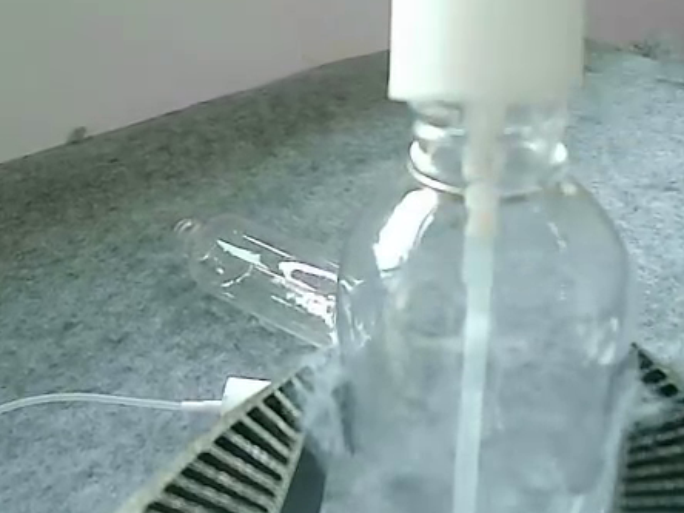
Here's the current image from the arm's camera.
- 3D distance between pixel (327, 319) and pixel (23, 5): 277 millimetres.
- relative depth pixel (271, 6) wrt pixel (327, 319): 214 millimetres.
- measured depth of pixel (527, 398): 105 millimetres.
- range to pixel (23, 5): 428 millimetres.
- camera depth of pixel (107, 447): 267 millimetres.
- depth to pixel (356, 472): 119 millimetres.
